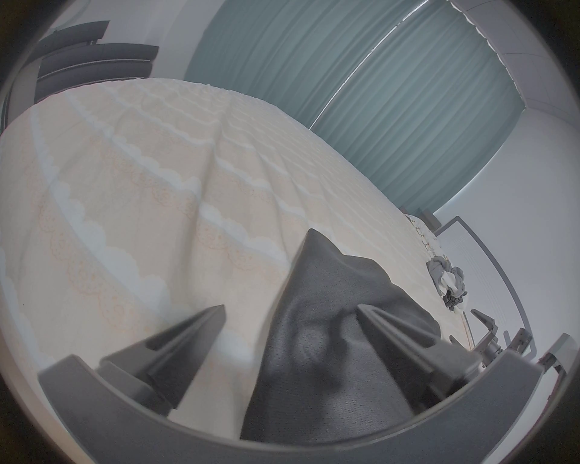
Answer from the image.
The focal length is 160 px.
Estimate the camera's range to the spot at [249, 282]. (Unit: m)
0.103 metres
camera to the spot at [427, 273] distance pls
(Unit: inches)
19.4 inches
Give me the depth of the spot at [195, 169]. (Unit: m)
0.128 metres
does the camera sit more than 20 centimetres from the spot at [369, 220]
yes
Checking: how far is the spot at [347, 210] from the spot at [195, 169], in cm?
27.6 centimetres
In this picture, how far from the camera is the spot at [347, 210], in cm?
31.0 centimetres
